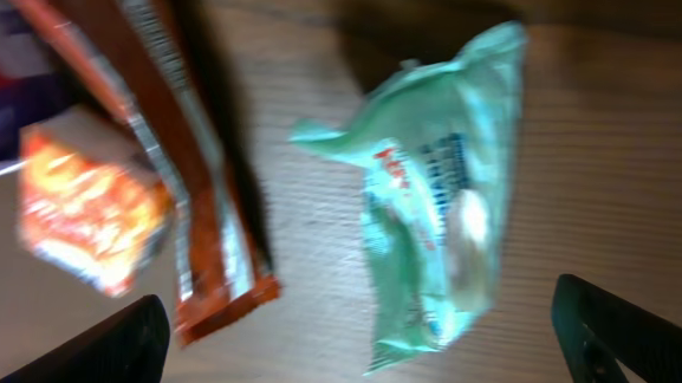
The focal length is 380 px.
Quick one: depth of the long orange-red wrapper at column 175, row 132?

0.131 meters

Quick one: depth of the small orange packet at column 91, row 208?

0.146 meters

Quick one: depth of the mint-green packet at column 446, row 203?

0.115 meters

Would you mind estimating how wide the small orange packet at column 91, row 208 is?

0.053 meters

